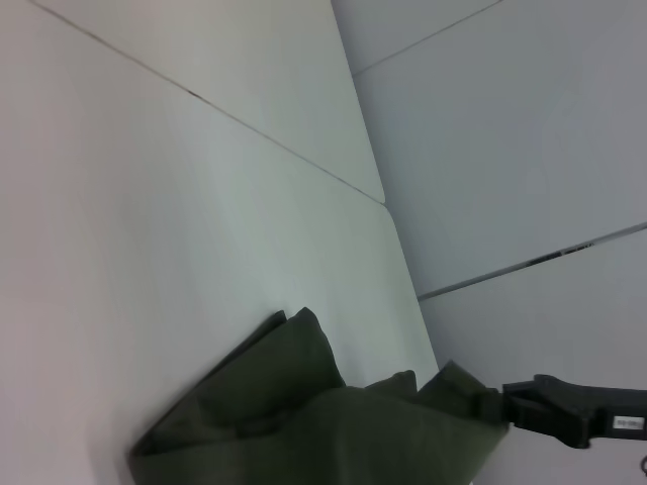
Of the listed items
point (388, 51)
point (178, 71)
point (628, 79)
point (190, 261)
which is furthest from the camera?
point (388, 51)

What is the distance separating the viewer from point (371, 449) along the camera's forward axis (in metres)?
0.379

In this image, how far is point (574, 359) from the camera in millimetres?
804

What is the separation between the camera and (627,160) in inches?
31.50

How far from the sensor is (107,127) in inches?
15.21

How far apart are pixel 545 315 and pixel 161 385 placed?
2.019 ft

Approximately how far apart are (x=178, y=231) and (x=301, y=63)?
425 mm

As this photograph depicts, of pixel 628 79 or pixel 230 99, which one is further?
pixel 628 79

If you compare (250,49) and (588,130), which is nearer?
(250,49)

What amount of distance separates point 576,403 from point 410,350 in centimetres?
33.5

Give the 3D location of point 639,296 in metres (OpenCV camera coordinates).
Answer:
(0.404, 0.063, 0.779)

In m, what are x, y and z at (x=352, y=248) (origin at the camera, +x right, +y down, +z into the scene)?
(0.041, 0.002, 0.710)

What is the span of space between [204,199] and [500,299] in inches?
20.85

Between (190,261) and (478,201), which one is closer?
(190,261)

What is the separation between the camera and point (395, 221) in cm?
93.3

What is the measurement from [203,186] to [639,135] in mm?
607

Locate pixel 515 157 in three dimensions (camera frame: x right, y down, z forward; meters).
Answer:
(0.276, -0.125, 0.863)

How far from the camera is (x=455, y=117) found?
2.975ft

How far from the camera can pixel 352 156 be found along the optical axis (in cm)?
83.5

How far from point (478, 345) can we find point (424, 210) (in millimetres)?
209

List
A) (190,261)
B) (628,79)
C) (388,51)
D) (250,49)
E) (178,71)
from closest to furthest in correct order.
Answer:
(190,261)
(178,71)
(250,49)
(628,79)
(388,51)

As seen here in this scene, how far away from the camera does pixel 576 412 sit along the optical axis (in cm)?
43.1

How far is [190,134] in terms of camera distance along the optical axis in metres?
0.471
